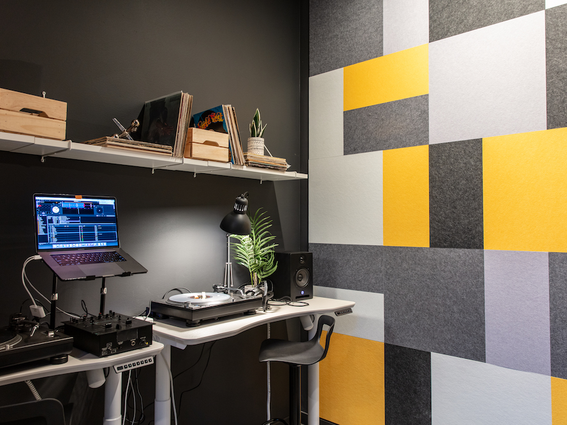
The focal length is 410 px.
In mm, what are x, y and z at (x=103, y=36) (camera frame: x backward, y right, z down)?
(-1904, -842, -827)

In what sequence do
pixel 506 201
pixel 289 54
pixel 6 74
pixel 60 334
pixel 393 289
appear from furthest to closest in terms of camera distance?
pixel 289 54, pixel 393 289, pixel 506 201, pixel 6 74, pixel 60 334

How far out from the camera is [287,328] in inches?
110

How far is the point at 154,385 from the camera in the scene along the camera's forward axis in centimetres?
203

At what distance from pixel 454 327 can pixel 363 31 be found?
1.88 metres

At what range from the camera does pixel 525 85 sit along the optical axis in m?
2.00

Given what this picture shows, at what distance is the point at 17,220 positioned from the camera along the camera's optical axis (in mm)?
1611

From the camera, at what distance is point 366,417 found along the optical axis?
96.8 inches

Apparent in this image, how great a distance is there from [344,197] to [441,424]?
1397mm

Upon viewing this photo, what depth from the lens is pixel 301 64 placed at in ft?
9.71

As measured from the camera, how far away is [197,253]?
2.23 metres

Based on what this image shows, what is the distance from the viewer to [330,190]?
2.71 meters

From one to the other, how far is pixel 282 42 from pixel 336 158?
0.91 m

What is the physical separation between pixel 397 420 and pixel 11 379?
199cm

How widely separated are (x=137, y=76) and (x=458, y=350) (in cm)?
218

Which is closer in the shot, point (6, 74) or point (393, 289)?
point (6, 74)

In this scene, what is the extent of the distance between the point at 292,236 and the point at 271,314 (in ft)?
3.06

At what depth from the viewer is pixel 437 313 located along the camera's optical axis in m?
2.23

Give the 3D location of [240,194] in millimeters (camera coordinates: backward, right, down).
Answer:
(-2480, -264, -109)

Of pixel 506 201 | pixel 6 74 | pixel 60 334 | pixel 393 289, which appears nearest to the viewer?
pixel 60 334

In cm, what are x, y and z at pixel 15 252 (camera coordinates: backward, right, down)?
(-161, -106, 16)

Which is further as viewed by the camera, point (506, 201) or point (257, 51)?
point (257, 51)

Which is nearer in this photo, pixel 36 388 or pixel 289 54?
pixel 36 388
